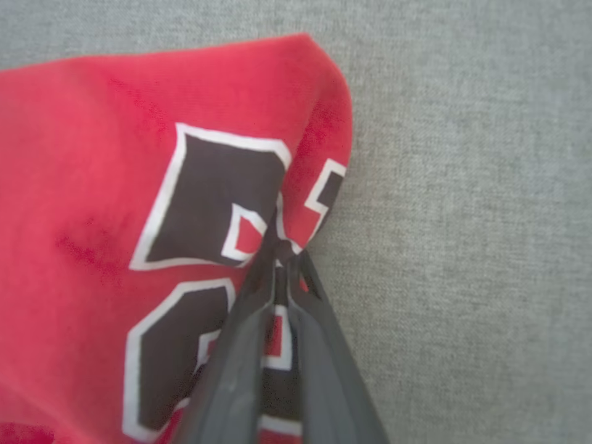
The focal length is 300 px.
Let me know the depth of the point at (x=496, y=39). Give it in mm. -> From the lens, the point at (x=496, y=39) is about 103 mm away.
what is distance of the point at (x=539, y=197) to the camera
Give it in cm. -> The depth of the point at (x=539, y=197) is 9.5 cm.
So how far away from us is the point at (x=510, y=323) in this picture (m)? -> The point at (x=510, y=323) lies at roughly 0.092 m from the camera.
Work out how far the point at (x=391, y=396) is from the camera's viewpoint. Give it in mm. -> In this image, the depth of the point at (x=391, y=396) is roughly 93 mm.
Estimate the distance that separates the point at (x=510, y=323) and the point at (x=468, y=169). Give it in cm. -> Between the point at (x=510, y=323) and the point at (x=468, y=169), the distance is 5.0 cm.
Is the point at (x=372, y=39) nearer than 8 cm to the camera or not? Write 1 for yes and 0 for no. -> 0
